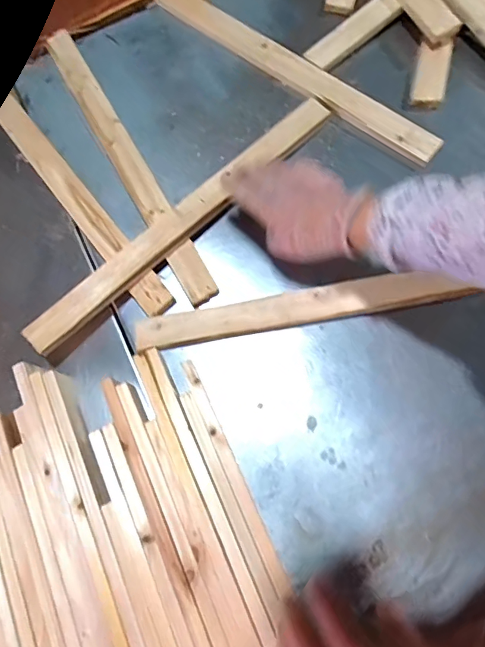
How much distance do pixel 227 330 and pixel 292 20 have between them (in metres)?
0.503

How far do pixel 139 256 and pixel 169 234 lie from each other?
47 millimetres

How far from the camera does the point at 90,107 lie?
65.5 centimetres

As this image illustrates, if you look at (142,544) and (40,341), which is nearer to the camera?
(142,544)

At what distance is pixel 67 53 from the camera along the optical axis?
68.7cm

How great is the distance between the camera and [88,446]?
0.521 m

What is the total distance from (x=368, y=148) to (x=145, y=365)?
413 mm

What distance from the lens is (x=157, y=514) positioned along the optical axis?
0.486m

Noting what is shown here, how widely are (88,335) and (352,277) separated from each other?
338 mm

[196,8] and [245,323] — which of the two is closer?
[245,323]

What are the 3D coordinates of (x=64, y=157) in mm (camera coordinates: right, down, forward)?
(-244, -227, 643)

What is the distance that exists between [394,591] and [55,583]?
348 millimetres

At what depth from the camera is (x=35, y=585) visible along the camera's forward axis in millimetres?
482

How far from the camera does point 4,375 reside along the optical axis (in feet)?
1.888

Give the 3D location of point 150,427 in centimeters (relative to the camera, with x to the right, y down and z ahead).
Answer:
(-10.1, 11.4, 51.4)

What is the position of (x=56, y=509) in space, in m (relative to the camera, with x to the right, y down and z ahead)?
(-0.199, 0.198, 0.500)

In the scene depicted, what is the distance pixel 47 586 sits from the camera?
0.481 metres

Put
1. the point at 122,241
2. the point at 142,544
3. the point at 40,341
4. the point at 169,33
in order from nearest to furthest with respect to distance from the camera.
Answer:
the point at 142,544 < the point at 40,341 < the point at 122,241 < the point at 169,33

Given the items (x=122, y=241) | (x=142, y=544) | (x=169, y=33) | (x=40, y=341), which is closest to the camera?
(x=142, y=544)

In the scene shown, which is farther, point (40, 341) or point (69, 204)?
point (69, 204)

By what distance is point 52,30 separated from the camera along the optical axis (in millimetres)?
726

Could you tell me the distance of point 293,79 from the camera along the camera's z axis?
66.1 cm

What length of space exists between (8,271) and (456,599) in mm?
648
